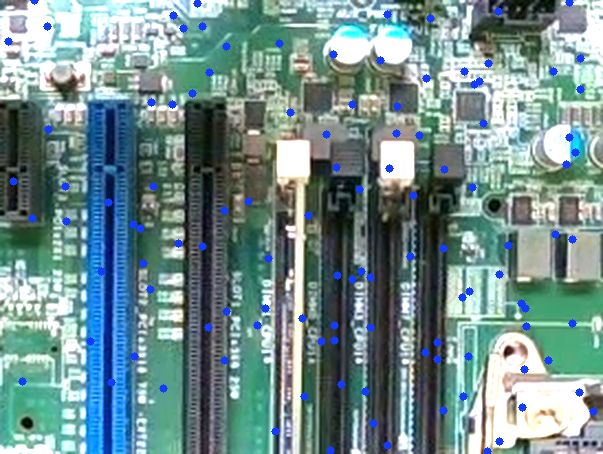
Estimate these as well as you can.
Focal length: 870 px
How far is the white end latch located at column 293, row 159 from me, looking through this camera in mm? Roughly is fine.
177 millimeters.
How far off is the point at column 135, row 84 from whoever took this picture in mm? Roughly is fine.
193 millimeters.
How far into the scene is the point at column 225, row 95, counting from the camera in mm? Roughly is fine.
194 millimeters.
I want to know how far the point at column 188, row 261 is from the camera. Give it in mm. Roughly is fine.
184 millimeters.
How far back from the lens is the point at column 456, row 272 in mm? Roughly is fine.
194 millimeters.
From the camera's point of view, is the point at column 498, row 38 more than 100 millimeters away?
Yes.
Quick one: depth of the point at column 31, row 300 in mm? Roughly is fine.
188 millimeters.
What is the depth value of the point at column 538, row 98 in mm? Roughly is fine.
198 millimeters.
